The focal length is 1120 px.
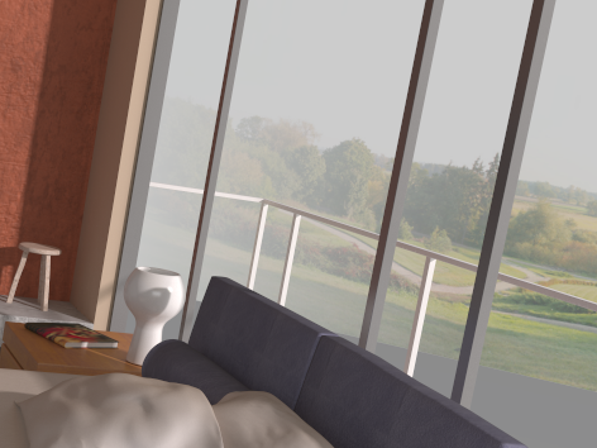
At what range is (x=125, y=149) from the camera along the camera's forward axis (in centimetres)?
597

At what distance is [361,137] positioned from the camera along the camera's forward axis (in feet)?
75.0

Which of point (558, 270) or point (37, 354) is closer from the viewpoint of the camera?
point (37, 354)

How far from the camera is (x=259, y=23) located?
23.3 metres

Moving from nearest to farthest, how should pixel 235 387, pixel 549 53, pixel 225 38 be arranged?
1. pixel 235 387
2. pixel 549 53
3. pixel 225 38

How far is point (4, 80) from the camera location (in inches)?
245

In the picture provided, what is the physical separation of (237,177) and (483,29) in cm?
569

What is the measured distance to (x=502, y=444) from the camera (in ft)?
7.46

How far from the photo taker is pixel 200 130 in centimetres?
2367

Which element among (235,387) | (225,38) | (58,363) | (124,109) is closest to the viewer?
(235,387)

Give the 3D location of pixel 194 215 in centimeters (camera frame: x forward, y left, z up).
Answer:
(2376, 222, 18)

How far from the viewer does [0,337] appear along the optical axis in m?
5.83

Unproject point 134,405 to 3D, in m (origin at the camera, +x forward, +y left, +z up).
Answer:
(2.72, 0.40, -0.45)

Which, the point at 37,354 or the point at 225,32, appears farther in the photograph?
the point at 225,32

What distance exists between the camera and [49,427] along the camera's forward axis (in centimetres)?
271

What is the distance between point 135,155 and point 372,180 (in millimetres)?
16977

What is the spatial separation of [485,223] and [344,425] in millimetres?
19855

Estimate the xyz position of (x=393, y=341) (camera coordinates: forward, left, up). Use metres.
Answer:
(22.80, -1.90, -2.36)

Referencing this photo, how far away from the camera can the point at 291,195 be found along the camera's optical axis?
76.2 feet

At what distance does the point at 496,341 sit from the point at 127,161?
17.2 metres

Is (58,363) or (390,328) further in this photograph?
(390,328)

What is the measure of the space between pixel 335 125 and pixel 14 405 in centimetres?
2004

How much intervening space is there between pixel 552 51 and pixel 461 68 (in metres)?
1.69
